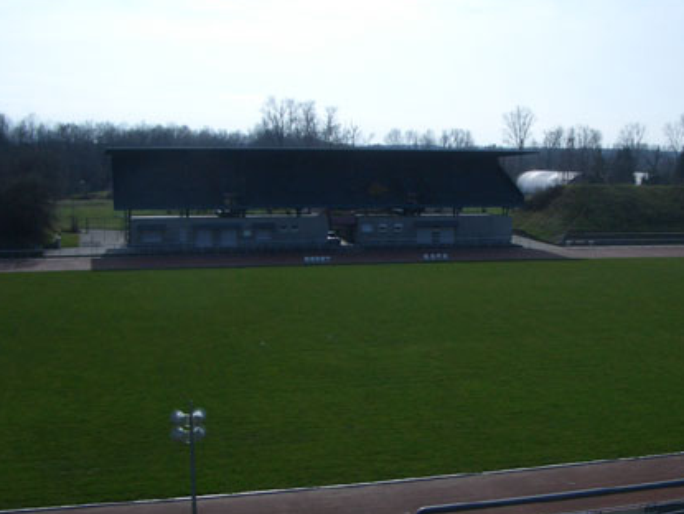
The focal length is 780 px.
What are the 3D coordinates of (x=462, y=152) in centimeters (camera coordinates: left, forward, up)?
(-948, 6166, 821)

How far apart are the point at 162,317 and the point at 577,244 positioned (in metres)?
37.4

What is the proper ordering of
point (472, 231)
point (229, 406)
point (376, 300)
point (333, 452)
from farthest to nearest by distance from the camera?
point (472, 231) → point (376, 300) → point (229, 406) → point (333, 452)

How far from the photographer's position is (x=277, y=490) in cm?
1590

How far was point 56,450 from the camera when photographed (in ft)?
59.1

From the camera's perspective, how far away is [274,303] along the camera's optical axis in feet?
117

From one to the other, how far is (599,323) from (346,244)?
2806cm

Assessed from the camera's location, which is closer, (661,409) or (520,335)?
(661,409)

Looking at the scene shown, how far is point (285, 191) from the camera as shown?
5670 cm

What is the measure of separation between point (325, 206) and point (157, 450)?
39291 mm

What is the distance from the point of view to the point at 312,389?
22732mm

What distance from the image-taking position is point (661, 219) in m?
65.8

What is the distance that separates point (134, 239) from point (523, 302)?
2727 cm

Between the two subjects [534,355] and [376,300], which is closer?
[534,355]

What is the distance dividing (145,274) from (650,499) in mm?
33759

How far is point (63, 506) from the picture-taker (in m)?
15.1

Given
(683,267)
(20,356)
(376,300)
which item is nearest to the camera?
(20,356)

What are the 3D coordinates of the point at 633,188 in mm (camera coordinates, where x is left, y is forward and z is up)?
(-26201, 69604, 6142)

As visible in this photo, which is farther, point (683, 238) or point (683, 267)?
point (683, 238)

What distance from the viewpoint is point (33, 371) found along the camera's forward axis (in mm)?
24545

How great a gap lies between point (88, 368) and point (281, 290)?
15326mm

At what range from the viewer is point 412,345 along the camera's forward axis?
1104 inches

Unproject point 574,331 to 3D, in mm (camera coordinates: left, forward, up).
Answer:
(-9145, 30287, -2945)
